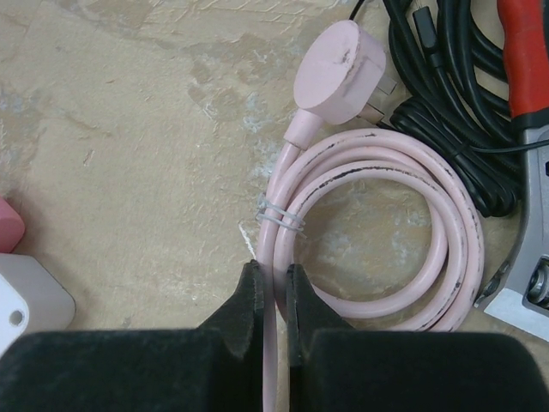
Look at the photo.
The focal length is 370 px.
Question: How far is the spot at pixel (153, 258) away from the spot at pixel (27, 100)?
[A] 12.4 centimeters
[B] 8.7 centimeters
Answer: [A] 12.4 centimeters

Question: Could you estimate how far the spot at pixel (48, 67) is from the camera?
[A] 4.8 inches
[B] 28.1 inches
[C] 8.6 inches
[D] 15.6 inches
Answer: [C] 8.6 inches

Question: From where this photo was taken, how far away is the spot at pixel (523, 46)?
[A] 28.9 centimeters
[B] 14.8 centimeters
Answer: [B] 14.8 centimeters

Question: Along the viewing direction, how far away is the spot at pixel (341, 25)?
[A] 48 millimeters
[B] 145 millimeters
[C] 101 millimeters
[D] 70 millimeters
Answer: [B] 145 millimeters

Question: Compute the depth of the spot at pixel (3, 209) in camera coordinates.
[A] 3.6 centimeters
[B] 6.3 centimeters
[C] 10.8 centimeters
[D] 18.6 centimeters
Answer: [D] 18.6 centimeters

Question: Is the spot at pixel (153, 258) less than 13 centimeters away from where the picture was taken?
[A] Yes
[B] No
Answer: [B] No

